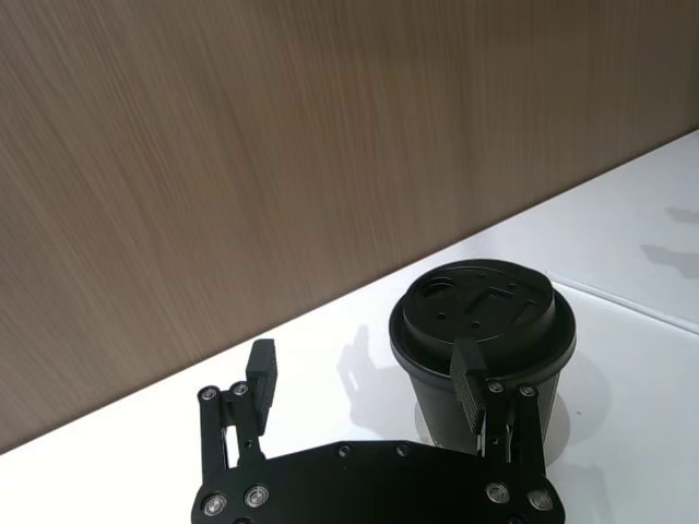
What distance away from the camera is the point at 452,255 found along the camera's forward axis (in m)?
0.456

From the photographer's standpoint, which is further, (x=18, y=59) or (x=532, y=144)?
(x=532, y=144)

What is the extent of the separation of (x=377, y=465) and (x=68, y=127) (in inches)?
11.42

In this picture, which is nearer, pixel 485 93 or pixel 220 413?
pixel 220 413

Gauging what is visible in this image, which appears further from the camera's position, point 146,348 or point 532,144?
point 532,144

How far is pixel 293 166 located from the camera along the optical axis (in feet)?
1.150

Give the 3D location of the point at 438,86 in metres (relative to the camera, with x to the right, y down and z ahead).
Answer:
(0.078, -0.159, 0.377)

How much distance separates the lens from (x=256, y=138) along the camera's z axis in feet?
1.076

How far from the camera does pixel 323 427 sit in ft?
1.011

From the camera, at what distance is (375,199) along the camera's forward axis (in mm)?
399

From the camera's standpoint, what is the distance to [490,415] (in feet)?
0.414

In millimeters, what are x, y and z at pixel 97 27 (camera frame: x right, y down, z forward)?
(-154, -146, 260)

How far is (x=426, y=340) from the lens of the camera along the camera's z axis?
0.648ft

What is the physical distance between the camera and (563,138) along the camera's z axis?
0.471 m

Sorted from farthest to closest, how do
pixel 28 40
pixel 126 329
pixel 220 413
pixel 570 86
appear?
pixel 570 86
pixel 126 329
pixel 28 40
pixel 220 413

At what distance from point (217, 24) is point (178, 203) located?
0.128 metres

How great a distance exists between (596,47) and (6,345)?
59.5cm

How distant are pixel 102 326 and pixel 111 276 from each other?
46 millimetres

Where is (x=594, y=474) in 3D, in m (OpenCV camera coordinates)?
(0.135, 0.114, 0.235)

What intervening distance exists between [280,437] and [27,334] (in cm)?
20.5

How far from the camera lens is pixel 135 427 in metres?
0.352

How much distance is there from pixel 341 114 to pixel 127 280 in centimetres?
21.4

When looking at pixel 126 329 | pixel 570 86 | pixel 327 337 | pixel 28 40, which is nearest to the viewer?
pixel 28 40
